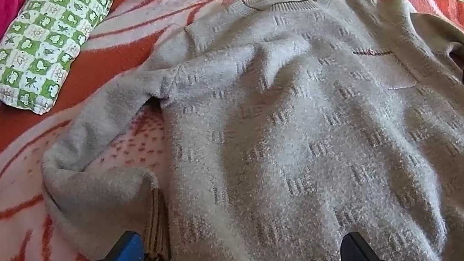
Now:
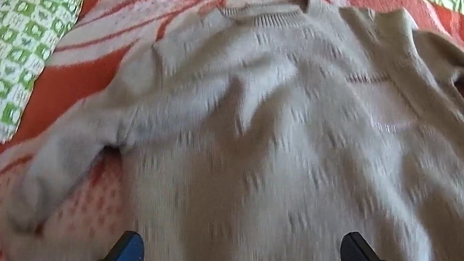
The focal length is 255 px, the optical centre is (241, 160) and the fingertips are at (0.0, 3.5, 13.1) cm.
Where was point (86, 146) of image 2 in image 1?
[133, 97]
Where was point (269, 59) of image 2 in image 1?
[287, 37]
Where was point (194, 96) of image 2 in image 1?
[226, 59]
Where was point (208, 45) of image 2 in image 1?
[234, 27]
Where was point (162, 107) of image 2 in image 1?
[199, 67]
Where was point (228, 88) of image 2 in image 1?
[254, 54]
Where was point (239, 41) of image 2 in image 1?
[260, 22]
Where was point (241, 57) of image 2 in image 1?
[263, 35]
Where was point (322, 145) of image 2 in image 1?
[334, 97]
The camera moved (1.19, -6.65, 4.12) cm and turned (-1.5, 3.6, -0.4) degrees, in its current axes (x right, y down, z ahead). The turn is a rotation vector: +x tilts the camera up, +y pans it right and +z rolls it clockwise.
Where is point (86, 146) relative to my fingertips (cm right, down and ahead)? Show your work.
Match in image 1: (133, 97)
Lens distortion: too large to triangulate
Depth ≈ 22.3 cm
Right of the camera ≈ -15.7 cm
Down from the camera ≈ -1.4 cm
From the fingertips = (right, down, depth) − fingertips = (-15.7, -1.4, 22.3) − (0.0, 3.5, 13.1) = (-15.7, -4.9, 9.2) cm
Is that point where the fingertips would close? no
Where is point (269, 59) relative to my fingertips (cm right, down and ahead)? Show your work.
Match in image 1: (287, 37)
Lens distortion: too large to triangulate
Depth ≈ 29.1 cm
Right of the camera ≈ 3.4 cm
Down from the camera ≈ -12.2 cm
From the fingertips = (right, down, depth) − fingertips = (3.4, -12.2, 29.1) − (0.0, 3.5, 13.1) = (3.4, -15.7, 16.0) cm
Is that point where the fingertips would close? no
